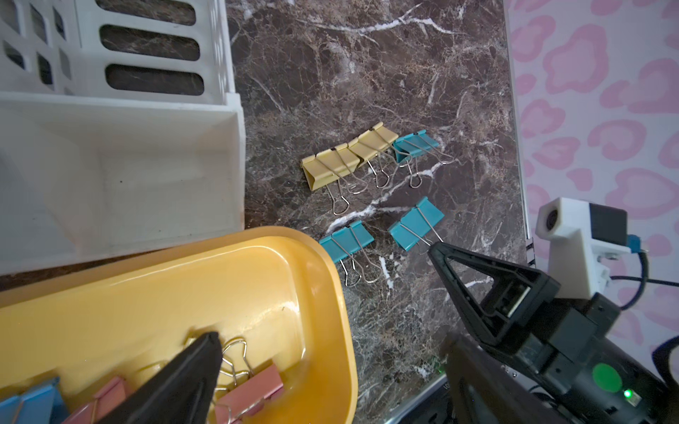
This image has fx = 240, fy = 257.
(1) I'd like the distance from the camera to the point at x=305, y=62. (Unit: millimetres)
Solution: 220
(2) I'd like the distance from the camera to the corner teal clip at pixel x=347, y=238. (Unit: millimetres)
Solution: 237
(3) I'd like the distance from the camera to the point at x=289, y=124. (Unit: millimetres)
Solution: 214
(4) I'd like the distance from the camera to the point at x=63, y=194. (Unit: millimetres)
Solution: 115
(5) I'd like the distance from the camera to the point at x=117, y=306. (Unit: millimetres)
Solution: 159
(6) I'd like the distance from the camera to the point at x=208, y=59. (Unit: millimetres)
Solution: 180
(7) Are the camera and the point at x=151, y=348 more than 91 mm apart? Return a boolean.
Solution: true
